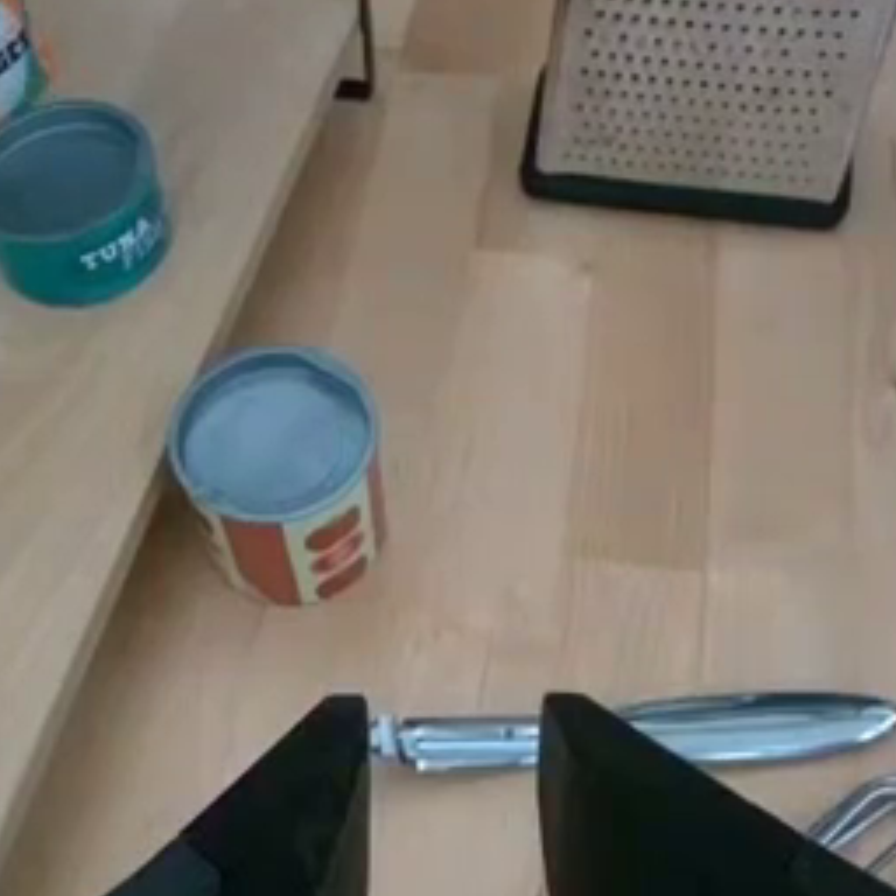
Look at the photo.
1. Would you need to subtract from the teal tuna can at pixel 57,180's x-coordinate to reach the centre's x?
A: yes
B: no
B
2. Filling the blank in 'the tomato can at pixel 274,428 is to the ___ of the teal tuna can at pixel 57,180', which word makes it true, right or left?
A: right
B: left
A
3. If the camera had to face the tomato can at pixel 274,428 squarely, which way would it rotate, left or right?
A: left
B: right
A
